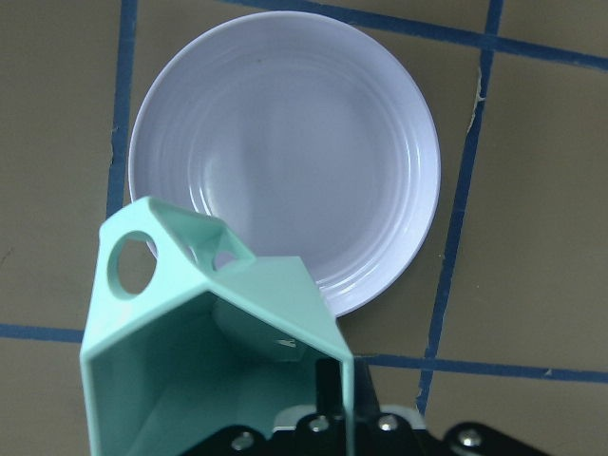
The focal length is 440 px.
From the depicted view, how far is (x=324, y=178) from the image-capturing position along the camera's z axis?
0.310 m

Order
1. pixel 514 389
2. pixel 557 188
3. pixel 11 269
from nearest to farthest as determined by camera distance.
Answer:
pixel 11 269, pixel 557 188, pixel 514 389

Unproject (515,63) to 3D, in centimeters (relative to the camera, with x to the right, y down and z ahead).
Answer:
(14.8, -11.8, 31.2)

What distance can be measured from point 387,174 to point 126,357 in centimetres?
21.6

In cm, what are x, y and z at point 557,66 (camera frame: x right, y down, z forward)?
(18.0, -11.8, 31.5)

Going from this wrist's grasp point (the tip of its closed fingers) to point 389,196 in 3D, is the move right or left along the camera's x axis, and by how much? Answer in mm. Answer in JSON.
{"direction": "right", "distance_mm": 46}

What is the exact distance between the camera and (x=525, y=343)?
35.1 cm

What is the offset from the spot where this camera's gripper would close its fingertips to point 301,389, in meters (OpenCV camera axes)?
(-0.015, 0.016, 0.042)

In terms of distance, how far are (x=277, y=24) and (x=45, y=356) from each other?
28.0cm

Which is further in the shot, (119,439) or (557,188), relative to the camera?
(557,188)

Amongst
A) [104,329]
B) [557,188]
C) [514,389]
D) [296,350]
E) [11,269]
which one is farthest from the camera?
[514,389]

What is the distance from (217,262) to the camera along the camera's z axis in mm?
211

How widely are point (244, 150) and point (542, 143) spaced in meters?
0.218

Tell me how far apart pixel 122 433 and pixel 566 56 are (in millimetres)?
355

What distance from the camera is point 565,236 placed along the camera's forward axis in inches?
13.32

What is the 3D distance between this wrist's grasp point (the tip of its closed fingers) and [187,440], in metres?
0.060

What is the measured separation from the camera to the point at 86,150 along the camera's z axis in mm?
294

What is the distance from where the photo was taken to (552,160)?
327mm

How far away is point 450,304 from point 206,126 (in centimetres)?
22.2

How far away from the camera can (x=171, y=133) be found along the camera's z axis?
0.284 metres

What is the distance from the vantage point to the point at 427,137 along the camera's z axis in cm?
29.4

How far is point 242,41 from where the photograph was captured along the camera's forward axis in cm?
27.6

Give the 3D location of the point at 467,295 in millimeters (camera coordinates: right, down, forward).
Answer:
(124, 51, 339)

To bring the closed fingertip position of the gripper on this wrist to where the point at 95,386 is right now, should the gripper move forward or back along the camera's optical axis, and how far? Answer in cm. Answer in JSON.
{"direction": "back", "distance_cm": 2.6}

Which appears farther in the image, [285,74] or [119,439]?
[285,74]

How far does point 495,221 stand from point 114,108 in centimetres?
28.2

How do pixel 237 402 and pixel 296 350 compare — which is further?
pixel 296 350
